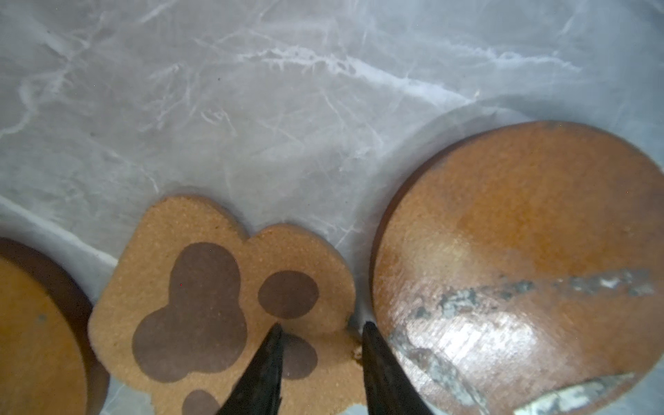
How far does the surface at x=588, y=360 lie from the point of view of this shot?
Maybe 85 mm.
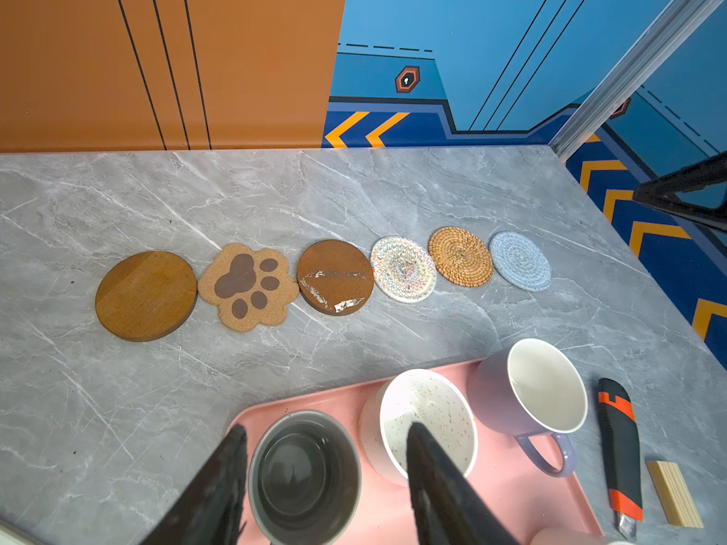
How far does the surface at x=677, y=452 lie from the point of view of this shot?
Maybe 452 mm.
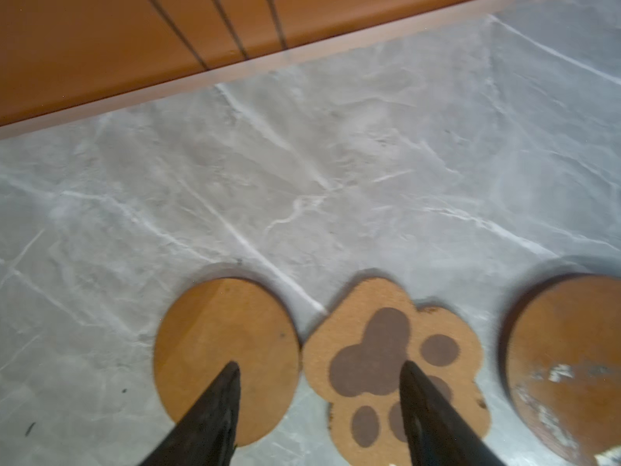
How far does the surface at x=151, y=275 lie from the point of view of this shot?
Maybe 214 mm.
